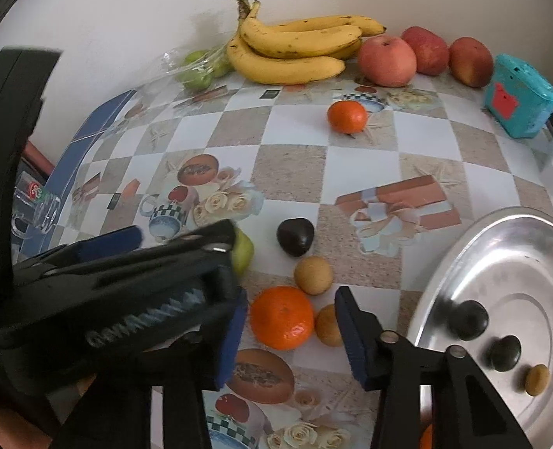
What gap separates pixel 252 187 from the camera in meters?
0.212

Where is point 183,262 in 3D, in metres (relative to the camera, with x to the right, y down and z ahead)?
(-0.029, 0.012, 0.071)

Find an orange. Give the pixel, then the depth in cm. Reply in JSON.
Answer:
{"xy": [282, 318], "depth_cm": 12.8}

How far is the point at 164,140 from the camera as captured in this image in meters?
0.283

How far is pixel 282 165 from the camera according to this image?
0.701 feet

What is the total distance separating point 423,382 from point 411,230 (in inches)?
4.97

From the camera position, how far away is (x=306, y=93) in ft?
0.835

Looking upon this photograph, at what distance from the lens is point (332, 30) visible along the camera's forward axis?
0.213 m

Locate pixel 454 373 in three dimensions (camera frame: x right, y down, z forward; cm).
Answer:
(5.6, 4.7, 4.8)

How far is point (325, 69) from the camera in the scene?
241mm

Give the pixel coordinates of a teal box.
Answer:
[519,96]

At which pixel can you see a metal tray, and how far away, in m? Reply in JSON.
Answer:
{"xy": [445, 275], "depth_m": 0.112}

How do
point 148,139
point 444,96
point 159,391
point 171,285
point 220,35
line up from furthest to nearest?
point 220,35
point 148,139
point 444,96
point 159,391
point 171,285

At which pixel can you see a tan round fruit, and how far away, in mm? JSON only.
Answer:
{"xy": [313, 275], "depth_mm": 145}

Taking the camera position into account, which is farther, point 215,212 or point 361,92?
point 361,92

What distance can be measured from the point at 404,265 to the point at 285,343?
98mm

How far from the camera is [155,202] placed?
0.239 metres

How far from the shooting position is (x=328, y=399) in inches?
4.90

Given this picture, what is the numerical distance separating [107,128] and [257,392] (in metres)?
0.542

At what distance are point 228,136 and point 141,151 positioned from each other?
0.144 metres

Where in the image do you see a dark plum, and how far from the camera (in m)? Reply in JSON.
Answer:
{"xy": [295, 236], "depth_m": 0.163}

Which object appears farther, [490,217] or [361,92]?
[361,92]
